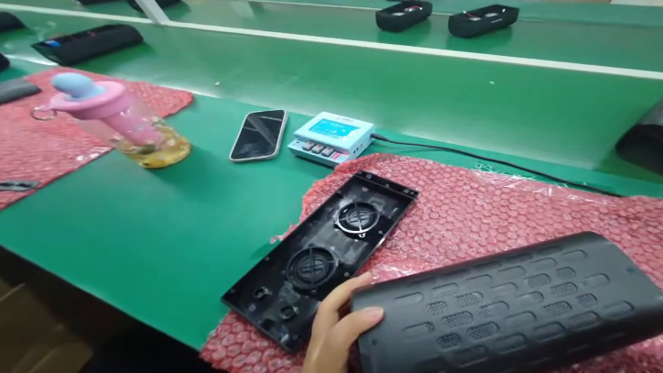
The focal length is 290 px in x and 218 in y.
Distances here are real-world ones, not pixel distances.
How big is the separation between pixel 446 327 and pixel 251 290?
0.680 feet

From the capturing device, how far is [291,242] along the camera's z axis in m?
0.377

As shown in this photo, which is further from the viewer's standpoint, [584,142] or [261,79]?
[261,79]

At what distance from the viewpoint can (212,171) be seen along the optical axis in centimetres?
52.3

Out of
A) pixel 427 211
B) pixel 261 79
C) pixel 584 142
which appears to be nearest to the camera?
pixel 427 211

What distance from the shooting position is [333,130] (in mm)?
445

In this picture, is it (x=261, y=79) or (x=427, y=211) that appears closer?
(x=427, y=211)

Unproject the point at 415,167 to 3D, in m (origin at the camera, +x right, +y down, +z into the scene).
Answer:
(0.120, -0.035, 0.408)

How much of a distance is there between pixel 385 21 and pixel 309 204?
0.800 metres

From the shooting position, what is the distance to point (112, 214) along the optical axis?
0.502 m

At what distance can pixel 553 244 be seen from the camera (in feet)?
0.760

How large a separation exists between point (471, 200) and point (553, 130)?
0.294m

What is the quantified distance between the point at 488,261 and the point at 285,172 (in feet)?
1.127

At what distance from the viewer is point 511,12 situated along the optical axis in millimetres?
656

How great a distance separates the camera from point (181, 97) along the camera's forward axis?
65.6cm

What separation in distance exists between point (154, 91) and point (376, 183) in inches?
24.18

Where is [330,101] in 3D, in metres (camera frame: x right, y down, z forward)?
(-0.005, -0.234, 0.588)

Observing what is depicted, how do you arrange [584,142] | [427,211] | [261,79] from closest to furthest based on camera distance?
[427,211] < [584,142] < [261,79]

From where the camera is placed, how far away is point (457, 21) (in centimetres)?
69.0

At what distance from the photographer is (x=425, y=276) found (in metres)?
0.244

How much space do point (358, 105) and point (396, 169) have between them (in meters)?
0.246

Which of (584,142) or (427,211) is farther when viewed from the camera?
(584,142)

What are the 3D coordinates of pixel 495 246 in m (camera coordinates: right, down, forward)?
(0.185, 0.090, 0.325)
